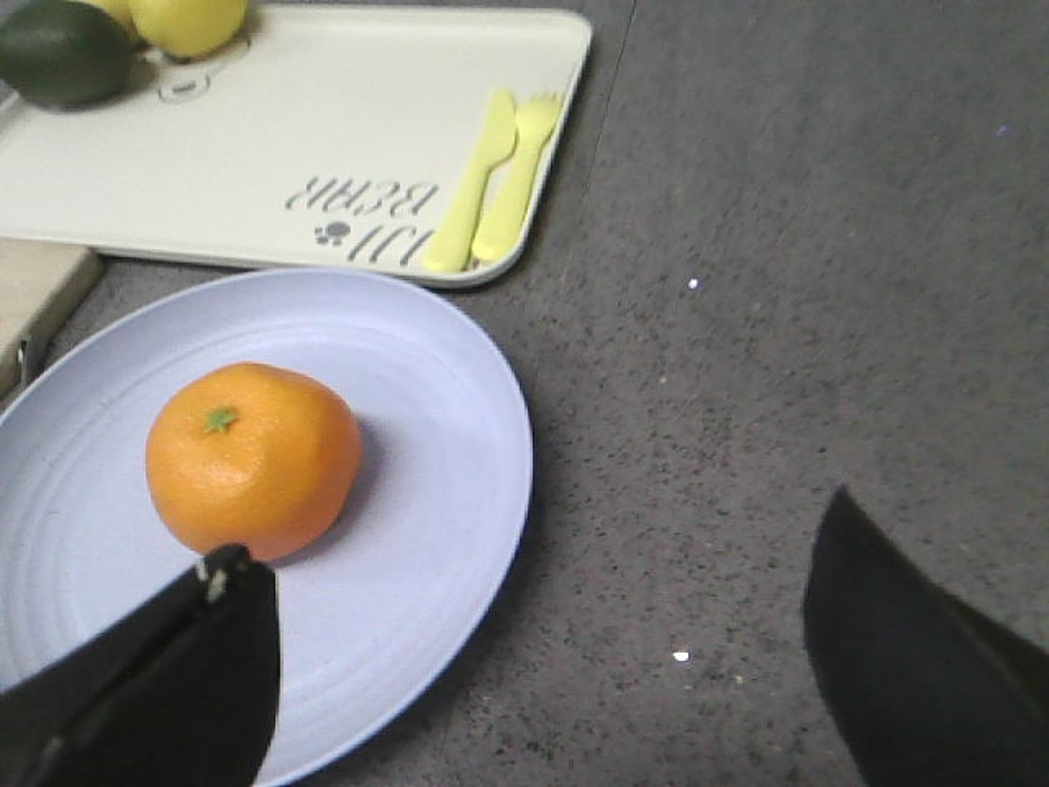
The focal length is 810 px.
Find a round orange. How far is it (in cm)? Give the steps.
Location: (253, 450)
Opposite edges: (146, 447), (356, 473)
Size in pixels = sqrt((356 - 146)^2 + (473 - 447)^2) = 212 px
Real size: about 7.3 cm
Depth = focal length * real size / size in pixels = 810 * 7.3 / 212 = 27.9 cm
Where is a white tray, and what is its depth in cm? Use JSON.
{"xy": [354, 102], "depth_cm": 51.2}
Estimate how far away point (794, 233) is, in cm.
39.9
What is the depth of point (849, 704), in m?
0.103
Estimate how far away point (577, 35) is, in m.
0.522
